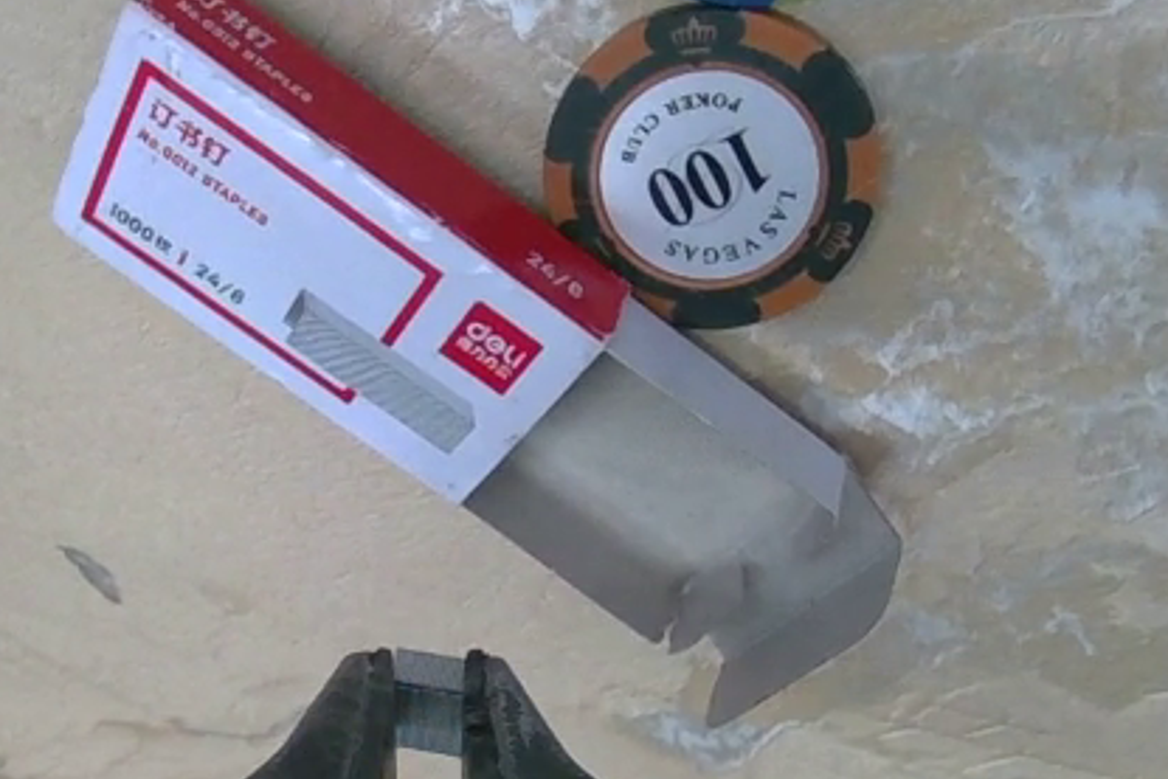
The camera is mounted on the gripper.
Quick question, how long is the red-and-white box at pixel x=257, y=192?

67 mm

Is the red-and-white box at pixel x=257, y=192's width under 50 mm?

yes

